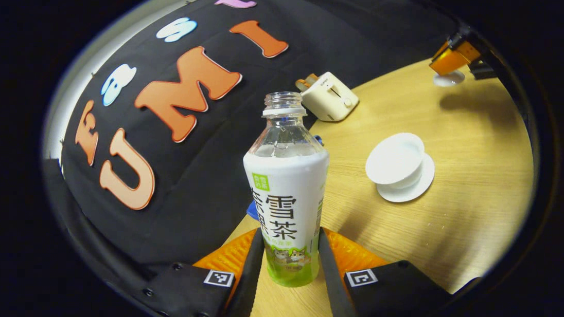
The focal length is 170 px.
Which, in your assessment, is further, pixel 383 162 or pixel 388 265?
pixel 383 162

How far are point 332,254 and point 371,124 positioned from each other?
39.6 cm

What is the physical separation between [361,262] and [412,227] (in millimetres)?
113

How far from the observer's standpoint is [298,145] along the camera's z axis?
0.098 m

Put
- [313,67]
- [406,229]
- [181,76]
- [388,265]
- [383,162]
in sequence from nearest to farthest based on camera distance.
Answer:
1. [388,265]
2. [406,229]
3. [383,162]
4. [181,76]
5. [313,67]

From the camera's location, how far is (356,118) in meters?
0.485

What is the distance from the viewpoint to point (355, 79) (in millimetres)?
805

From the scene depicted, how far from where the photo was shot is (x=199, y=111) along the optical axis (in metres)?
0.568

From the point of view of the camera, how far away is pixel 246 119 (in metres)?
0.647

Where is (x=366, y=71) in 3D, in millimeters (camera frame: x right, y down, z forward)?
(492, -595, 759)

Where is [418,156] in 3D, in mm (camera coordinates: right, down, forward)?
(165, -3, 150)

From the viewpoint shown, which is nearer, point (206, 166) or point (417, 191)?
point (417, 191)

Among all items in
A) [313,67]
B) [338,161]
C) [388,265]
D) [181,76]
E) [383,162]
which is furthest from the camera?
[313,67]

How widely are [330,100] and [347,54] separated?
562 millimetres

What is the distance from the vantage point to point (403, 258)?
0.107 metres

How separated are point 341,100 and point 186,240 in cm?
89.5

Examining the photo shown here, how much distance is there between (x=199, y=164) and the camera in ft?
1.931

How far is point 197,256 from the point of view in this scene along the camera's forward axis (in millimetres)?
566

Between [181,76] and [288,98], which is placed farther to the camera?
[181,76]

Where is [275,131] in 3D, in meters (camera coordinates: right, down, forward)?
(-0.004, -0.019, 0.104)

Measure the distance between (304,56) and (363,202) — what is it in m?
0.853

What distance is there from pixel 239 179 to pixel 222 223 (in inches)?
9.30

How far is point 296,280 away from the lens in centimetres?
12.4
